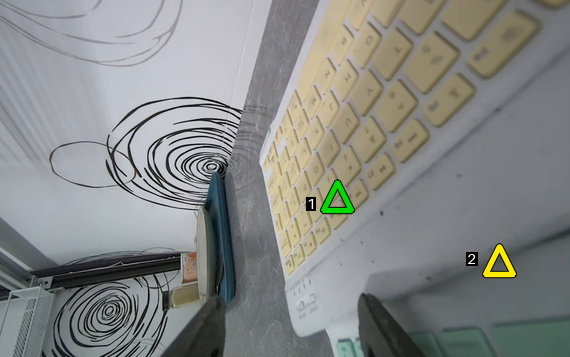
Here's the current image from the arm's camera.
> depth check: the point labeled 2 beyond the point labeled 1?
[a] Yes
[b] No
[b]
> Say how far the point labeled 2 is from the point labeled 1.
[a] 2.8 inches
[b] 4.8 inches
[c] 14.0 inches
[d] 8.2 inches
[a]
